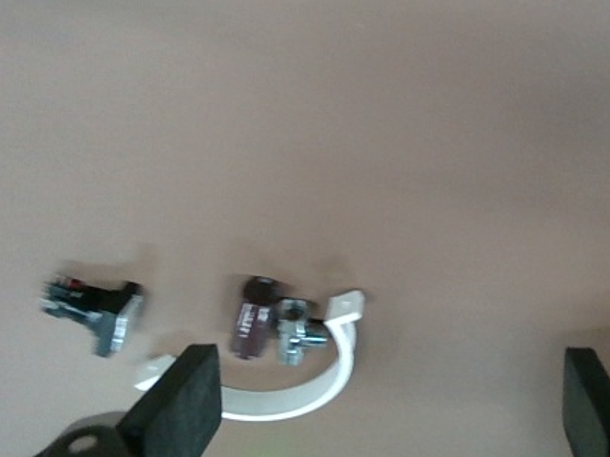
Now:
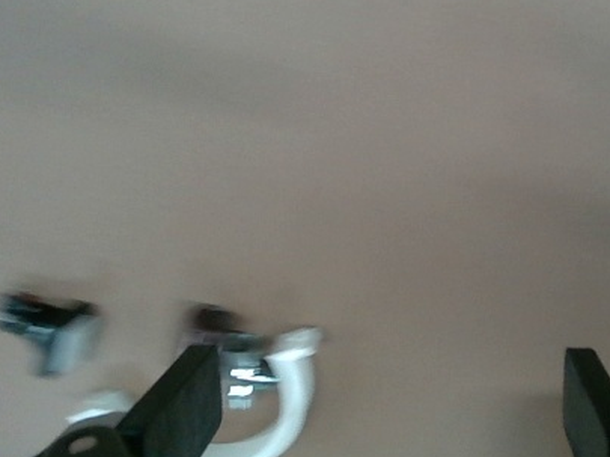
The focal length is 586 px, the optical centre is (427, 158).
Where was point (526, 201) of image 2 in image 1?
[565, 166]
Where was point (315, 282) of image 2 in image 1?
[360, 251]
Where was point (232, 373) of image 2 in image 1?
[281, 336]
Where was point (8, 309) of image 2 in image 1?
[53, 296]
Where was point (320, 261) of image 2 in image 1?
[364, 232]
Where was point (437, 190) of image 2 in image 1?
[479, 161]
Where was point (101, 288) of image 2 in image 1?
[145, 268]
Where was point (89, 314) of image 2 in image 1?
[136, 292]
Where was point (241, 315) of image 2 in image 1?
[289, 284]
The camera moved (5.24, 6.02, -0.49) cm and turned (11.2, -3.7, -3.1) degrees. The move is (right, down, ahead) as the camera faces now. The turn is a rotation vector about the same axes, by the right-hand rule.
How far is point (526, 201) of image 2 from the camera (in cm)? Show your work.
Match in image 1: (565, 166)
Lens distortion: small
Without the rotation = (565, 166) rotated by (-11.2, 3.7, 3.1) degrees = (606, 292)
Shift in y = 292 - 201 = 91 px
Pixels from centre = 292 - 158 = 134 px
Depth = (focal length * move down - pixels from centre * move ahead) / shift = (586 * 6.02 - 134 * (-0.49)) / 91 = (3527.72 - (-65.66)) / 91 = 3593.38 / 91 = 39.5 cm
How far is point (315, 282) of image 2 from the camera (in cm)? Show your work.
Match in image 1: (360, 251)
Lens distortion: small
Without the rotation = (360, 251) rotated by (-11.2, 3.7, 3.1) degrees = (387, 370)
Shift in y = 370 - 282 = 88 px
Pixels from centre = 370 - 158 = 212 px
Depth = (focal length * move down - pixels from centre * move ahead) / shift = (586 * 6.02 - 212 * (-0.49)) / 88 = (3527.72 - (-103.88)) / 88 = 3631.6 / 88 = 41.3 cm
